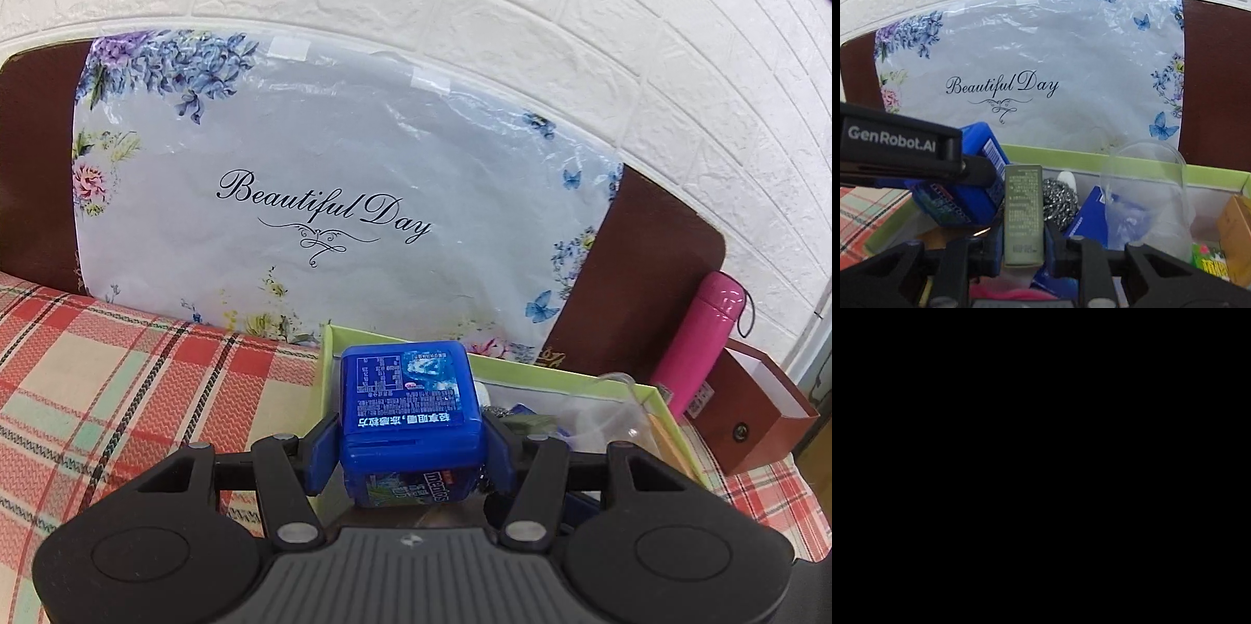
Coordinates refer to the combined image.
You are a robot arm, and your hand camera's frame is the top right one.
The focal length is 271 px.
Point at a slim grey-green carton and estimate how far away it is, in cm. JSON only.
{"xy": [1023, 212], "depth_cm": 13.0}
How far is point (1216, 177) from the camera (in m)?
0.192
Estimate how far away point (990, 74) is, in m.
0.354
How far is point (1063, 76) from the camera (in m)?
0.318
